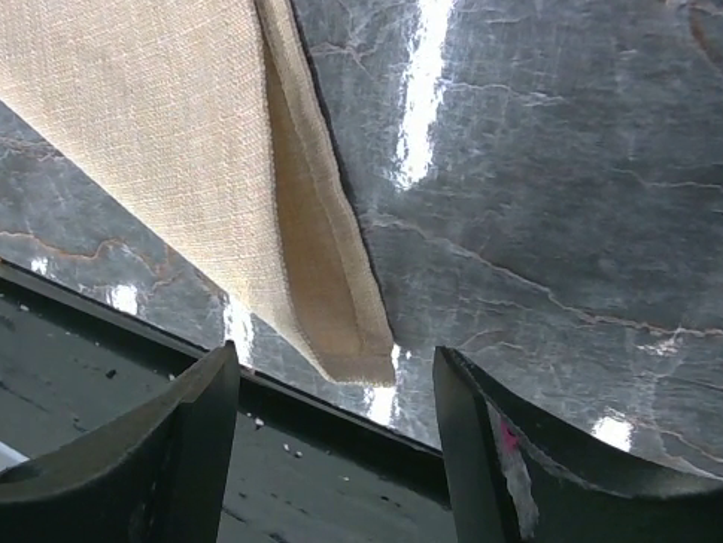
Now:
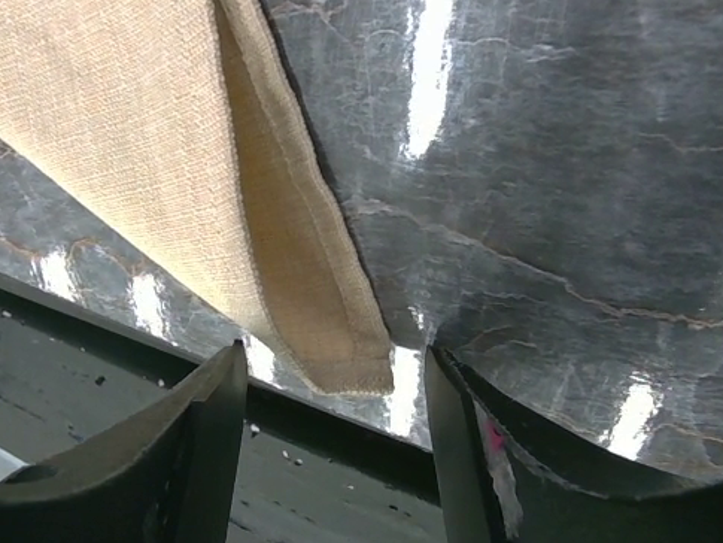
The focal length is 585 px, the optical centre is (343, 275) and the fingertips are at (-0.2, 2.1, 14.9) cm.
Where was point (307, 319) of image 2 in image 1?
[321, 318]
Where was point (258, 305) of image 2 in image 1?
[284, 299]
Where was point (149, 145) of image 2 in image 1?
[193, 156]
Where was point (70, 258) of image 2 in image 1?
[96, 256]
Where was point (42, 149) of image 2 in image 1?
[91, 155]
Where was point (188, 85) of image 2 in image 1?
[235, 107]
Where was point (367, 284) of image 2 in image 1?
[376, 289]
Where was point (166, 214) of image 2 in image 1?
[204, 217]
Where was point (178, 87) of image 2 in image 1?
[225, 108]
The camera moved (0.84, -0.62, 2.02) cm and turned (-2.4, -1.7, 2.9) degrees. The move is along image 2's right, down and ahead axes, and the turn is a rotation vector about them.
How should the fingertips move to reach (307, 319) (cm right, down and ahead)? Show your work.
In image 1: (321, 318)
Lens distortion: small
With the camera's turn undone = (321, 318) rotated by (2.4, 1.7, -2.9) degrees = (340, 294)
Disparity in x = 340 - 307 = 33 px
Pixels from centre = 340 - 343 = -3 px
Depth = (focal length * move right - pixels from centre * move ahead) / disparity = (585 * 0.84 - (-3) * 2.02) / 33 = (491.4 - (-6.06)) / 33 = 497.46 / 33 = 15.1 cm
Right of the camera = (x - centre x) * depth / focal length = (307 - 343) * 15.1 / 585 = -0.9 cm
Down from the camera = (y - centre y) * depth / focal length = (319 - 275) * 15.1 / 585 = 1.1 cm
From the fingertips = (right, down, depth) - fingertips = (-0.9, 1.1, 15.1) - (-0.2, 2.1, 14.9) = (-0.7, -1.0, 0.2) cm
Would the fingertips close on that exact spot? maybe
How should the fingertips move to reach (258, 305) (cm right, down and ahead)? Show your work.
In image 1: (284, 299)
Lens distortion: small
With the camera's turn undone = (284, 299) rotated by (2.4, 1.7, -2.9) degrees = (302, 277)
Disparity in x = 302 - 258 = 44 px
Pixels from centre = 302 - 343 = -41 px
Depth = (focal length * move right - pixels from centre * move ahead) / disparity = (585 * 0.84 - (-41) * 2.02) / 44 = (491.4 - (-82.82)) / 44 = 574.22 / 44 = 13.1 cm
Right of the camera = (x - centre x) * depth / focal length = (258 - 343) * 13.1 / 585 = -1.9 cm
Down from the camera = (y - centre y) * depth / focal length = (305 - 275) * 13.1 / 585 = 0.7 cm
From the fingertips = (right, down, depth) - fingertips = (-1.9, 0.7, 13.1) - (-0.2, 2.1, 14.9) = (-1.7, -1.4, -1.8) cm
Would the fingertips close on that exact spot? no
